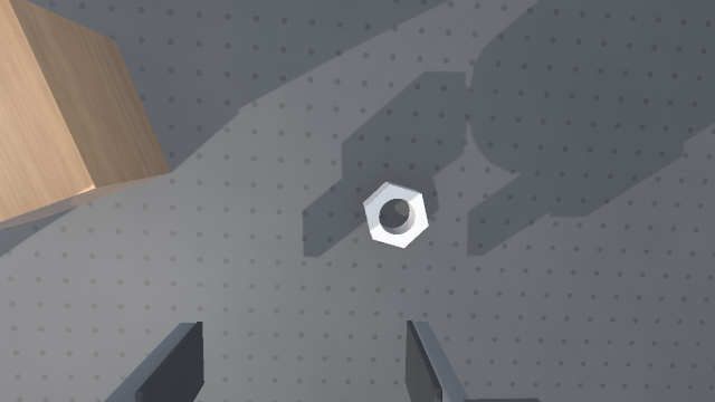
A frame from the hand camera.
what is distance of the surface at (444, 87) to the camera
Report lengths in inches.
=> Maybe 7.4 inches.
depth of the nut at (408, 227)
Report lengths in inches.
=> 7.4 inches.
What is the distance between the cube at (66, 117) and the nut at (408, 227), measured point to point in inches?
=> ~5.2 inches
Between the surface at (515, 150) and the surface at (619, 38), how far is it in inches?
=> It's about 2.7 inches.
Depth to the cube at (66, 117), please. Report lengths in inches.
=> The camera is 4.9 inches from the cube at (66, 117).
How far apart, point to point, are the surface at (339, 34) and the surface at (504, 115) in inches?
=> 3.3 inches or so.
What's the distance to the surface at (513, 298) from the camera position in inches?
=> 8.1 inches, roughly.
